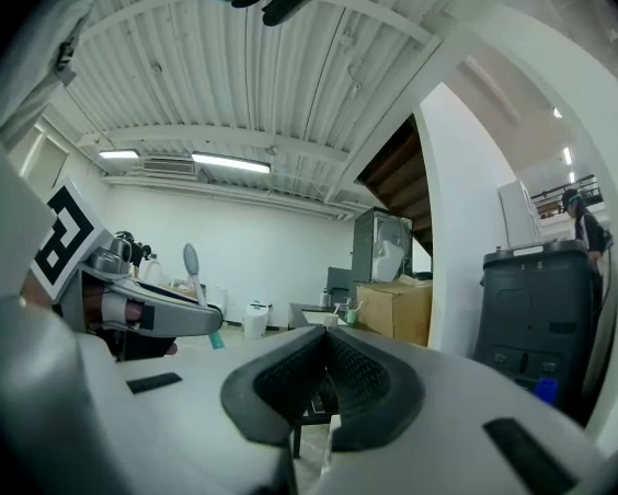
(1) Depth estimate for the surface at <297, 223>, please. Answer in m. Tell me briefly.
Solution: Maybe 3.59 m.
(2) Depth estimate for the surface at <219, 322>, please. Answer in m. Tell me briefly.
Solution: Maybe 0.15 m.
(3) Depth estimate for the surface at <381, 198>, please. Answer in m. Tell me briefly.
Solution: Maybe 2.45 m.
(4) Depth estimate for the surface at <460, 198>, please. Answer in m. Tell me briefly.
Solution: Maybe 0.83 m.
